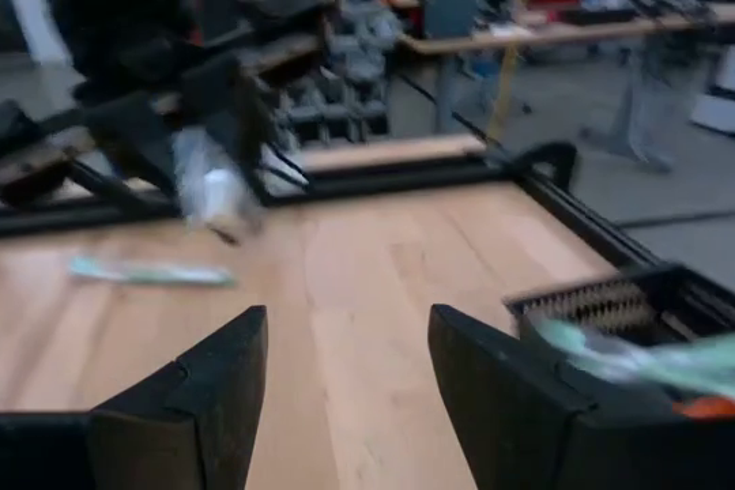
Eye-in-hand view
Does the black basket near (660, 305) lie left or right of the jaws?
That's right.
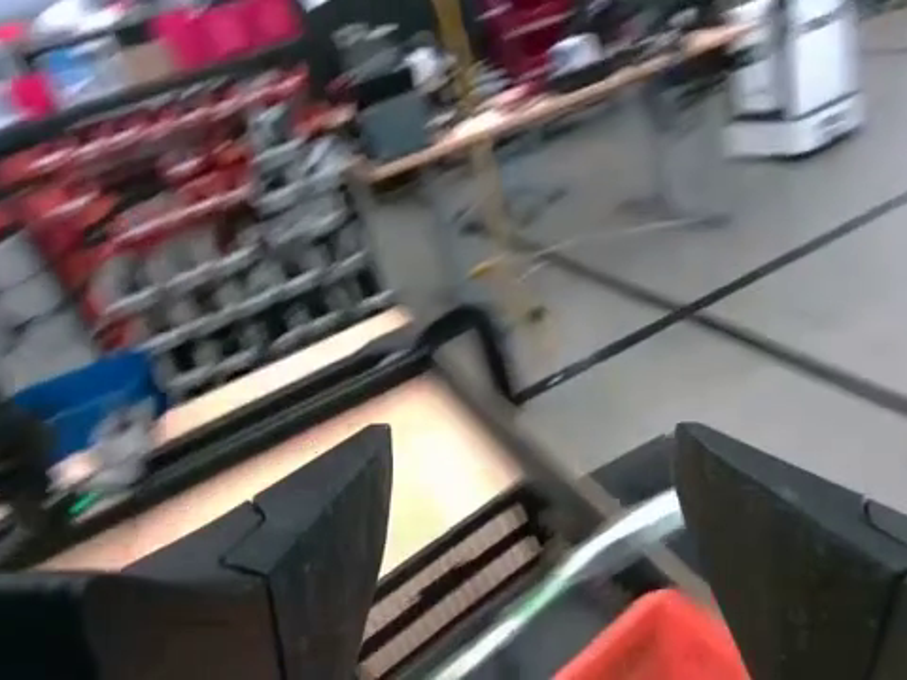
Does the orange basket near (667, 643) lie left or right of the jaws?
That's right.
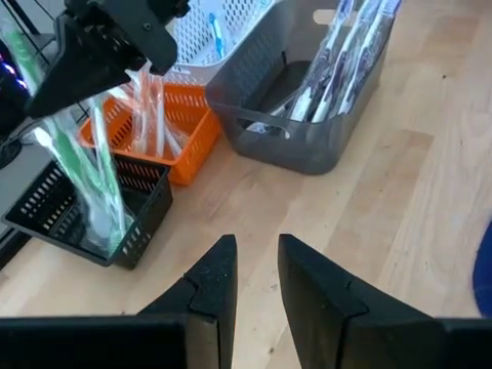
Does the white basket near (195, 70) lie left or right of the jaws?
That's left.
